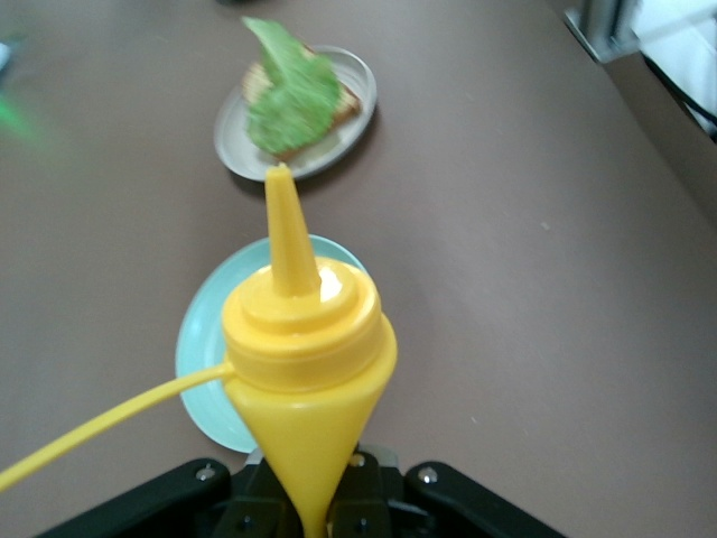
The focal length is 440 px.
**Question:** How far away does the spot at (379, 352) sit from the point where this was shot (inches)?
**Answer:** Roughly 4.2 in from the viewpoint.

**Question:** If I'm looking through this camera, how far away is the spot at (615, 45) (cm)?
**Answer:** Looks like 42.6 cm.

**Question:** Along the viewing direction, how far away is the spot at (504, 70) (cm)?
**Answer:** It's 46.3 cm away.

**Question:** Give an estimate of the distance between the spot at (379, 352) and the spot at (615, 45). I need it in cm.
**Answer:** The distance is about 47.1 cm.

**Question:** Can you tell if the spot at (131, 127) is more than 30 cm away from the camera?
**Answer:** yes

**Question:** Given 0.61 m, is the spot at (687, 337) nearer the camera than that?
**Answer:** yes

